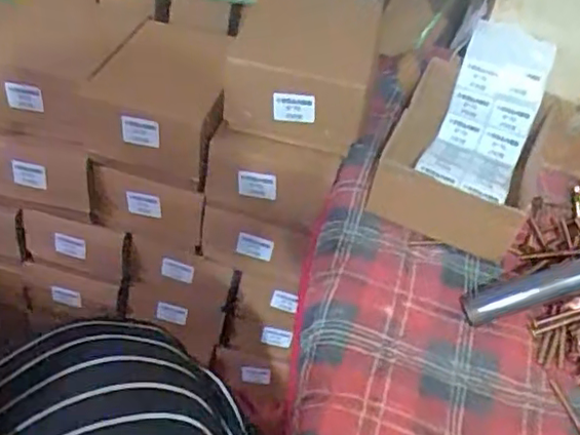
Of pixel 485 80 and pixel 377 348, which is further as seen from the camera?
pixel 485 80

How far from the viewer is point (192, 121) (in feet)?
2.076

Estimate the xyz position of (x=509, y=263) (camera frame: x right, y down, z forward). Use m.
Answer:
(0.203, 0.042, 0.591)

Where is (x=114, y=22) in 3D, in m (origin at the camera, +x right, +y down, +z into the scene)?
(-0.217, -0.241, 0.787)

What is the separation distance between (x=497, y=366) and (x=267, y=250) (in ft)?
0.970

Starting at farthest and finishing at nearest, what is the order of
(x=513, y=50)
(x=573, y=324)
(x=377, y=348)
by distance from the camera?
(x=513, y=50), (x=573, y=324), (x=377, y=348)

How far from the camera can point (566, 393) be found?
49.8 centimetres

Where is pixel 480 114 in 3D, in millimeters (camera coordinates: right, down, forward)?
(204, -110, 680)

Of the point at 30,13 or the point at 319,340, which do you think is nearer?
the point at 319,340

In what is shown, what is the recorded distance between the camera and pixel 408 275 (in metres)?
0.560

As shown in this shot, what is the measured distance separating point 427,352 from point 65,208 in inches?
17.80

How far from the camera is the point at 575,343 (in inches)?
20.74

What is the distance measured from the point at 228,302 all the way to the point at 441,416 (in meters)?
0.408

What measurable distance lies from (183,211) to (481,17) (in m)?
0.386

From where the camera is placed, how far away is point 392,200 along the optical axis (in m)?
0.576

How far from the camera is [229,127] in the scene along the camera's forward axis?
0.633 metres

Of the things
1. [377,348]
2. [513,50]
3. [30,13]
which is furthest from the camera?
[30,13]

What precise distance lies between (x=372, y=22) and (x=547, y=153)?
0.250 meters

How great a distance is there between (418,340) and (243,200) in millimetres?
257

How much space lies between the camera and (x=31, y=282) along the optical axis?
83.9 cm

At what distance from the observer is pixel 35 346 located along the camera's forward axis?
352 mm

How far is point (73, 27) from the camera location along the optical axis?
0.841 m

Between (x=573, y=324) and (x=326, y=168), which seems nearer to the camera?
(x=573, y=324)
